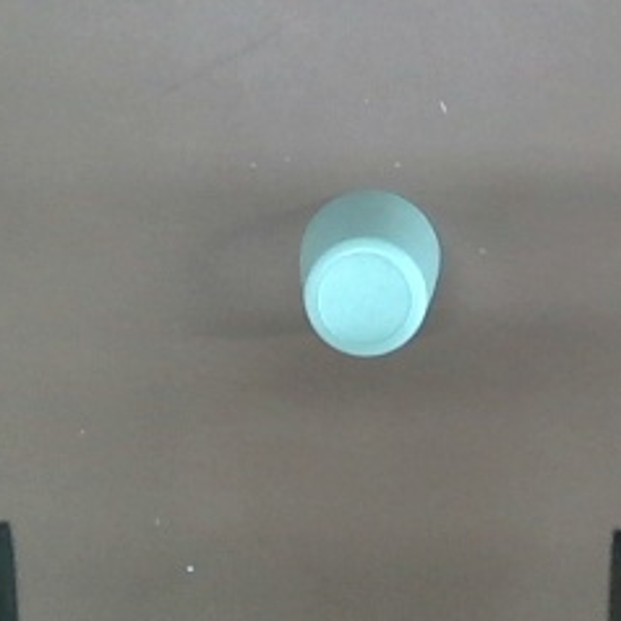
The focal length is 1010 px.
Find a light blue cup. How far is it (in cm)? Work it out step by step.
Pixel: (369, 246)
Edge pixels: (303, 273), (437, 273)
Size in the image = 437 − 303 = 134 px
Real size ≈ 6.4 cm
Distance from the camera = focal length × real size ÷ size in the image = 1010 × 6.4 ÷ 134 = 48.2 cm
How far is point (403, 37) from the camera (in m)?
0.53
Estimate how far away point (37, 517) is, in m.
0.57
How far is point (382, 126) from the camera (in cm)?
53.4
